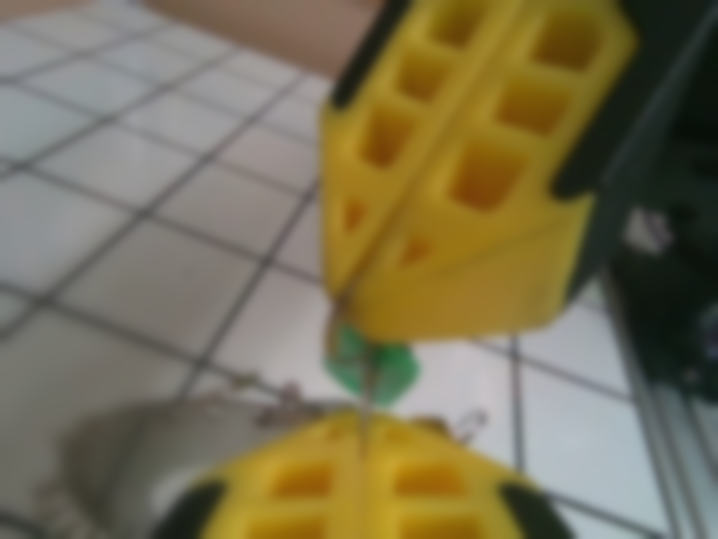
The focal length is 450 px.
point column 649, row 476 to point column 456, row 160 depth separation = 21.9 centimeters
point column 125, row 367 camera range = 24.3 centimeters
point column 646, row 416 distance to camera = 32.8 centimeters
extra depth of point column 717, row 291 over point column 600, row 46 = 30.6 centimeters
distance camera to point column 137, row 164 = 37.5 centimeters
